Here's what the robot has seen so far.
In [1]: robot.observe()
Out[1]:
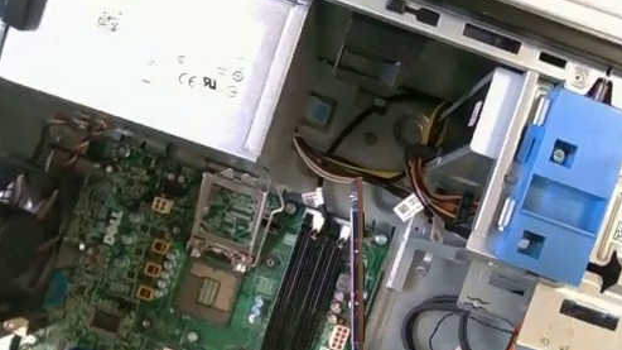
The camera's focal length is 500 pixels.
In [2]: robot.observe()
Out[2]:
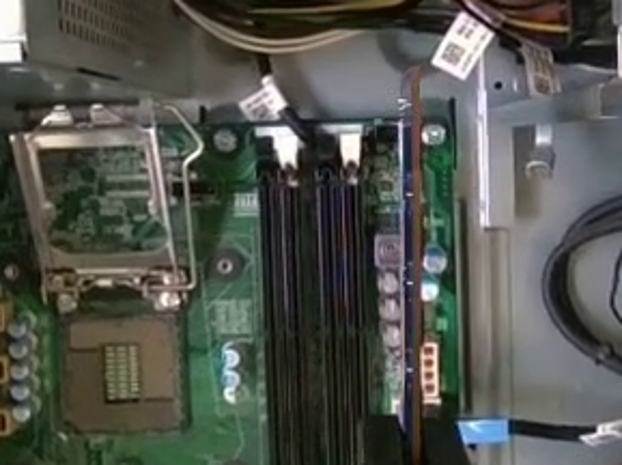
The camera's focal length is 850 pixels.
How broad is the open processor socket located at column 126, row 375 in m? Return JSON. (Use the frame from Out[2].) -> {"estimate_m": 0.041}
